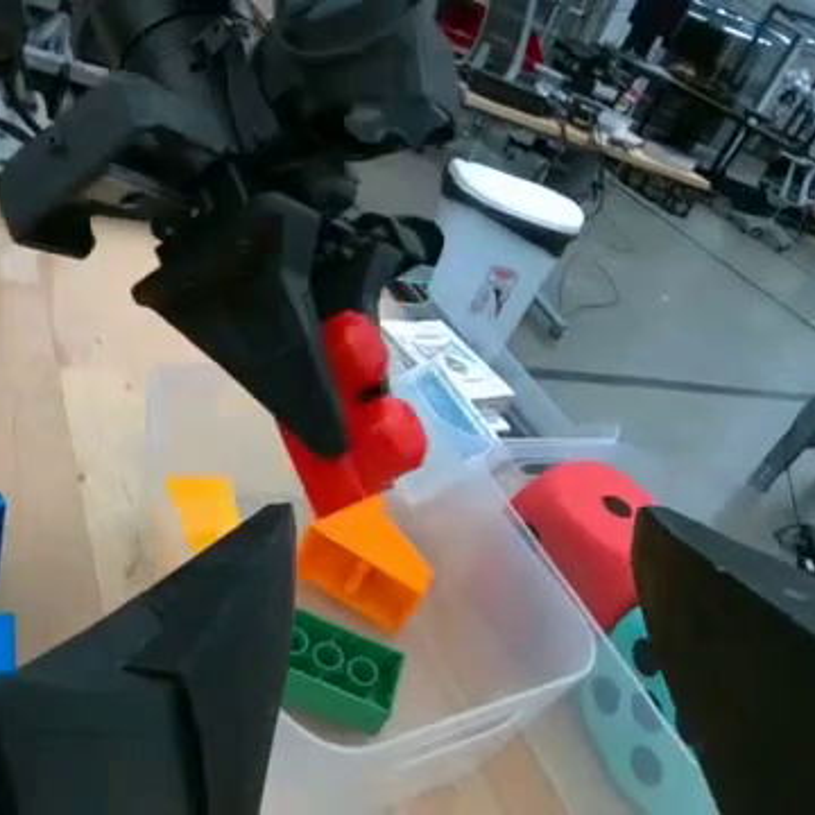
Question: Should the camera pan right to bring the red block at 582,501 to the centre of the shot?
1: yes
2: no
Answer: 1: yes

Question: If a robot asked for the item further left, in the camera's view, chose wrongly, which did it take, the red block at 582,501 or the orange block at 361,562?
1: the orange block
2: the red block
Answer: 2: the red block

